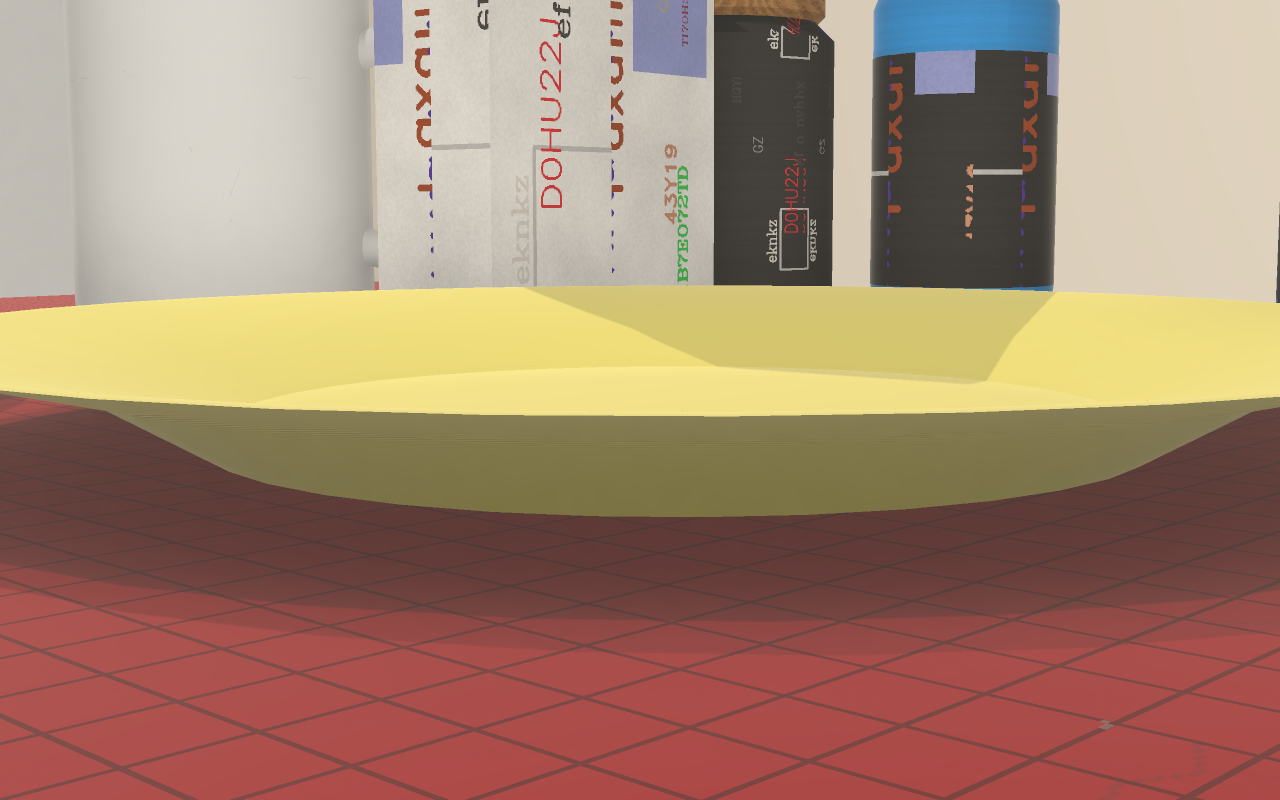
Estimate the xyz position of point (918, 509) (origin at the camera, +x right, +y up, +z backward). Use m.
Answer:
(0.032, -0.012, -0.192)

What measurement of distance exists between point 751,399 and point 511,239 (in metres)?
0.130

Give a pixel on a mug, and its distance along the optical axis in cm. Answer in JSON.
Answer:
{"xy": [219, 148], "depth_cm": 42.6}

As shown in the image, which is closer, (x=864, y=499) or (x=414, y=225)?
(x=864, y=499)

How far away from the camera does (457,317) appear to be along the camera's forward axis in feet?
1.102

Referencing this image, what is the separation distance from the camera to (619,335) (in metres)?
0.333

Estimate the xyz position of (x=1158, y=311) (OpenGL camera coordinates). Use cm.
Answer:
(9.4, 1.6, -30.7)

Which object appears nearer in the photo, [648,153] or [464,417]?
[464,417]

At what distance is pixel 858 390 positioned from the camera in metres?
0.278

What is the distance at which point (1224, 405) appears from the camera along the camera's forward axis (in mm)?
157

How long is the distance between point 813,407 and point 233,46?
0.230 metres

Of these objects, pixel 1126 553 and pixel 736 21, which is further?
pixel 736 21

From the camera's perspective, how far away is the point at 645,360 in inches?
12.71

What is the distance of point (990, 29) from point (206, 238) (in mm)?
198

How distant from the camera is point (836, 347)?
0.322 m

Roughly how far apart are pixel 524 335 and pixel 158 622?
0.630 ft

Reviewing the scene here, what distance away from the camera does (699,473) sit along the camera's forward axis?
0.176 metres

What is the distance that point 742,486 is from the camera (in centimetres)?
18.0
